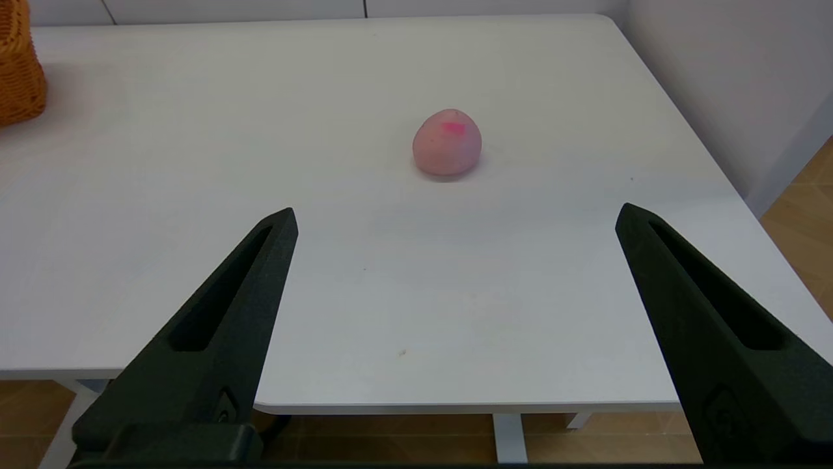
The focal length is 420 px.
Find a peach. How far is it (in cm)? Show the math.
Position in the image: (447, 142)
Edges: (412, 143), (481, 143)
Span in pixels = 481 - 412 = 69 px
Physical span ~ 6.2 cm
Depth = focal length * physical span / span in pixels = 420 * 6.2 / 69 = 37.7 cm
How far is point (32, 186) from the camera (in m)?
0.395
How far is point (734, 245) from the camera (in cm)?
32.6
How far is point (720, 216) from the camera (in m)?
0.348
